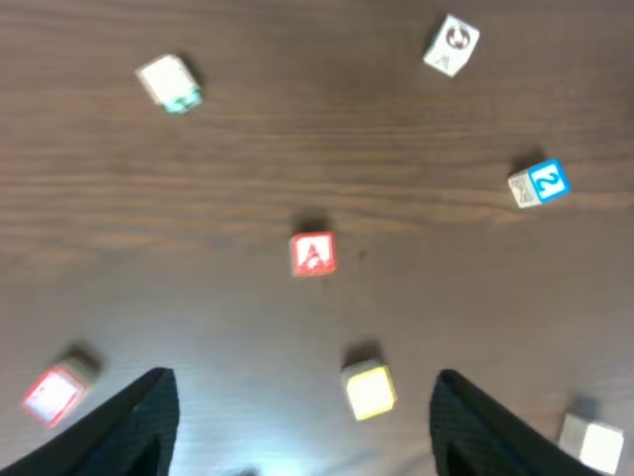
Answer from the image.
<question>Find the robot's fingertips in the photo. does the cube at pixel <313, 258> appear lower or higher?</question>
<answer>Higher.</answer>
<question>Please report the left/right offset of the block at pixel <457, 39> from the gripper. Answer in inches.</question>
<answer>5.0 inches to the right.</answer>
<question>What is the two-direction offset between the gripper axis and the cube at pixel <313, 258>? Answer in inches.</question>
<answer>0.4 inches to the right, then 3.4 inches down.</answer>
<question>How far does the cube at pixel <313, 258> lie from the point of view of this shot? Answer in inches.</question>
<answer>12.9 inches.</answer>
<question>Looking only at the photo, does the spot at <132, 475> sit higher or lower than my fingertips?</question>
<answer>Lower.</answer>
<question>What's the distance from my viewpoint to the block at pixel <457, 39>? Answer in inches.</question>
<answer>13.7 inches.</answer>
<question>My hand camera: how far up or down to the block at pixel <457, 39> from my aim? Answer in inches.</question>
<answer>2.5 inches up.</answer>
